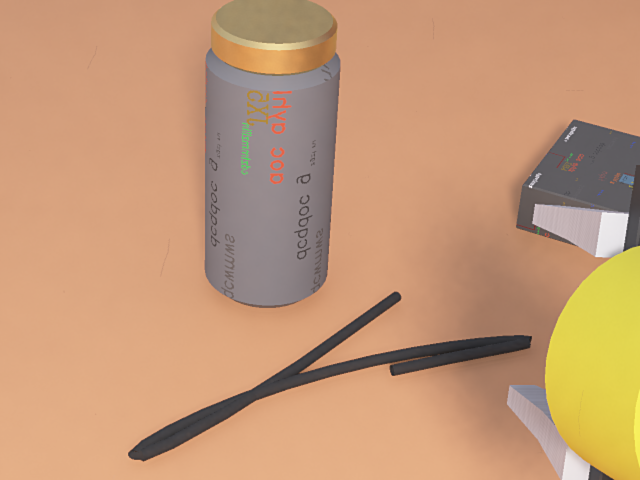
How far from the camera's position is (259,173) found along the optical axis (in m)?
0.61

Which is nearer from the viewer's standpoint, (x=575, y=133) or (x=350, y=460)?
(x=350, y=460)

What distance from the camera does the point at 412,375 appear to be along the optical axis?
61.8cm

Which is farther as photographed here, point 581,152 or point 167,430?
point 581,152

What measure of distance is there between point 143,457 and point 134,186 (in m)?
0.22

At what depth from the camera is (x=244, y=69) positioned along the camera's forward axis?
1.917 feet

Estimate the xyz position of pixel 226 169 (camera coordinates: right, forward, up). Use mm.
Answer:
(-42, 613, 32)

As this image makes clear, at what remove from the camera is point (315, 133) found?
0.60m

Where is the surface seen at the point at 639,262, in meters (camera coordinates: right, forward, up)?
(0.080, 0.342, -0.006)

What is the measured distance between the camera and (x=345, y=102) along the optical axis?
83.5cm

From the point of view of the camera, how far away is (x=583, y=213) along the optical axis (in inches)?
14.70

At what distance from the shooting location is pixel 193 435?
0.57 m

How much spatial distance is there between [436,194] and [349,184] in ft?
0.16

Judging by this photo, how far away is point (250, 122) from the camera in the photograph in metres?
0.59

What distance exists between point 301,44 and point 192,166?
0.20 meters

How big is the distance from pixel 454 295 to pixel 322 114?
125 mm

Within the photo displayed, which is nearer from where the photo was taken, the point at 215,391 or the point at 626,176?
the point at 215,391
